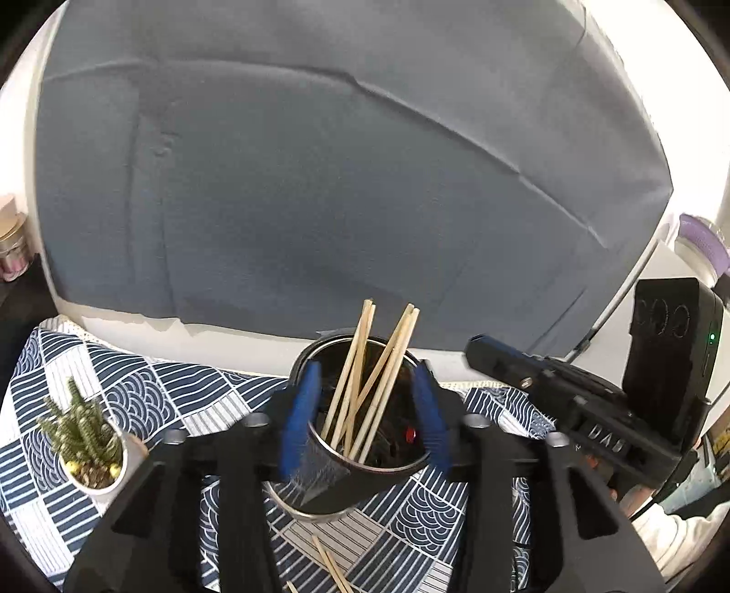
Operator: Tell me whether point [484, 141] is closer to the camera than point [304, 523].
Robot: No
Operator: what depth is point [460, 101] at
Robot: Roughly 20.8 cm
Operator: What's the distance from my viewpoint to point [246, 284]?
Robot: Roughly 29.9 cm
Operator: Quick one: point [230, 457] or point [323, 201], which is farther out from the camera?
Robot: Point [323, 201]
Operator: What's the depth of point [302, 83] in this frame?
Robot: Roughly 17.7 cm
